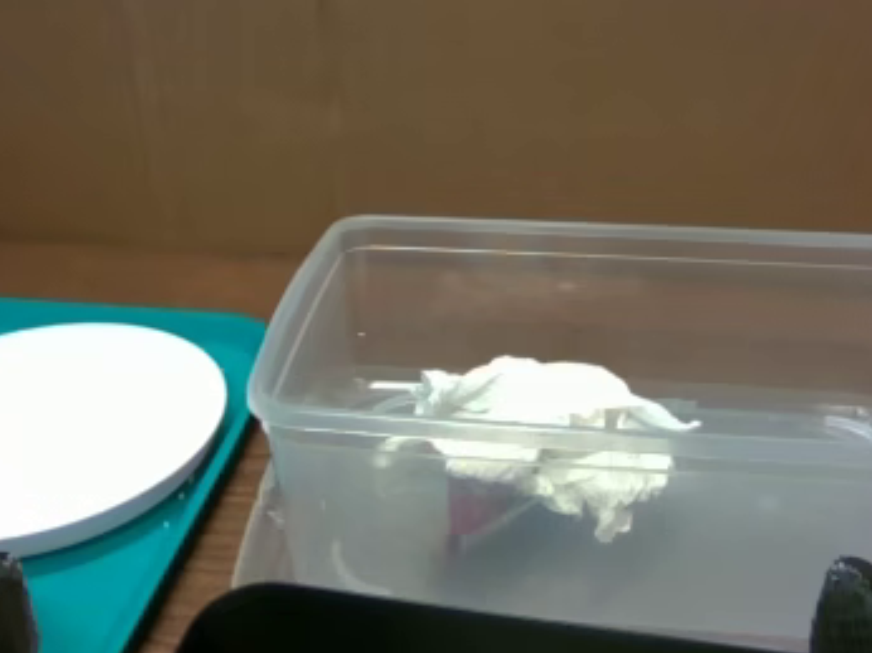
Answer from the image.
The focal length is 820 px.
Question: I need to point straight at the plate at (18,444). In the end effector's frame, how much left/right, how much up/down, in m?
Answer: 0.203 left, then 0.166 down

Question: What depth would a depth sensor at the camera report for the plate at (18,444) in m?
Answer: 0.410

